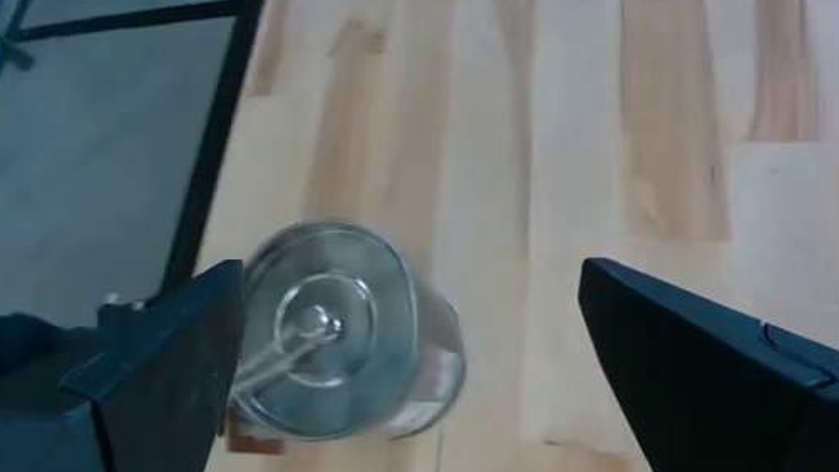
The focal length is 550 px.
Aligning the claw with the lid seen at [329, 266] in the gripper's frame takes 1.1 inches left and 1.3 inches down.
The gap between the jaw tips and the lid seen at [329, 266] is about 3.4 inches.
